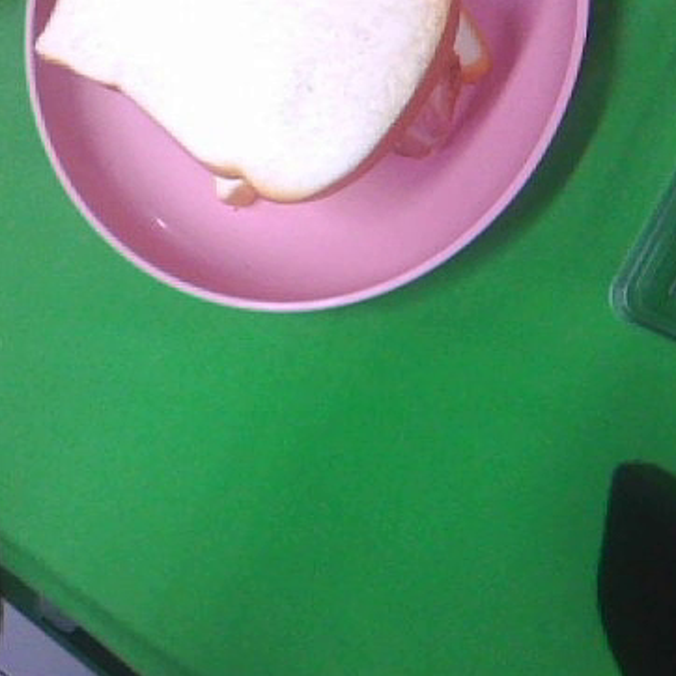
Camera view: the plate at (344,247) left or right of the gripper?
Confirmed: right.
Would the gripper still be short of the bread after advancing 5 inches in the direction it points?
yes
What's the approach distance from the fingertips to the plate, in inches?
Around 8.9 inches forward.
